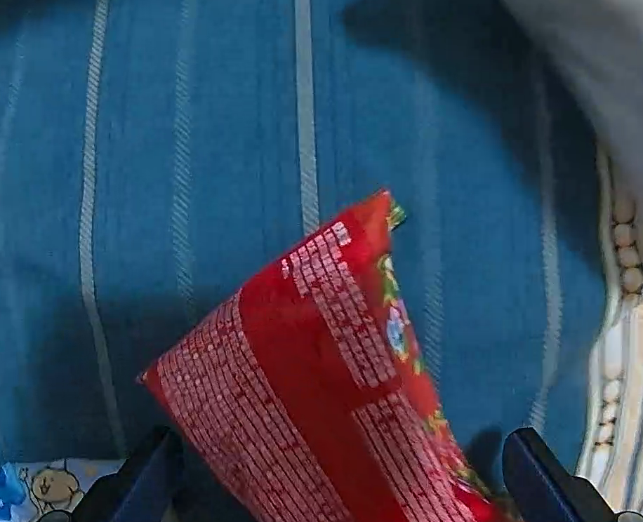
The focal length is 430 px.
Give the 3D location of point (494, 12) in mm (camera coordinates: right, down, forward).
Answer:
(42, -65, 90)

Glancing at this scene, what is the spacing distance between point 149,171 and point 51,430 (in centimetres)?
7.6

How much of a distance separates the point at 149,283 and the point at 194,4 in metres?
0.07

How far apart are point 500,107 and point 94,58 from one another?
10.1 centimetres

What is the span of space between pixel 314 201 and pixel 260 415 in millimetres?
47

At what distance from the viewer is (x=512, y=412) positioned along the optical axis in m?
0.10

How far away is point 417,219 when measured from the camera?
95 mm

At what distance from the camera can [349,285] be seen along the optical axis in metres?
0.08

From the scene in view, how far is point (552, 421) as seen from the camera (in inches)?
3.79

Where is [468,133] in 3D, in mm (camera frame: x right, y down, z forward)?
(34, -30, 93)

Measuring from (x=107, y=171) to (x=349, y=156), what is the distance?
57mm

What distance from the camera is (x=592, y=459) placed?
9.5 centimetres

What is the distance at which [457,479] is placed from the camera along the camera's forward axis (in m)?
0.08

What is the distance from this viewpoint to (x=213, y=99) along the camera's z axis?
3.64 inches

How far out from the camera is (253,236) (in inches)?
3.72

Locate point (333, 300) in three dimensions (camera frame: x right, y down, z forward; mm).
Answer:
(2, 7, 81)

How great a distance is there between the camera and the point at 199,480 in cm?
9.8

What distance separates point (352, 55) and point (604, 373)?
0.10 meters
